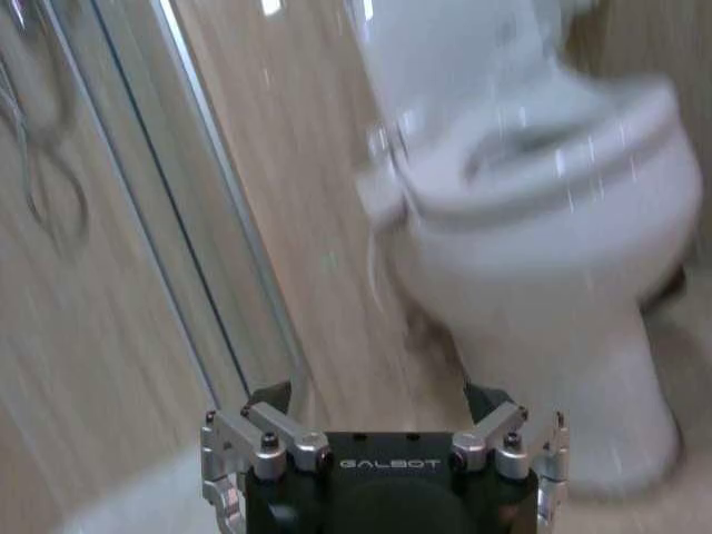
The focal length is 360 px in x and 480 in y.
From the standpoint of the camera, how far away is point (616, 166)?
427 millimetres

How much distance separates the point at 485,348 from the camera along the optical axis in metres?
0.621

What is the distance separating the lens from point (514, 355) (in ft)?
1.923

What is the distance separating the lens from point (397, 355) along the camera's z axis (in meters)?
1.050

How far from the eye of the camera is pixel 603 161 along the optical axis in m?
0.428
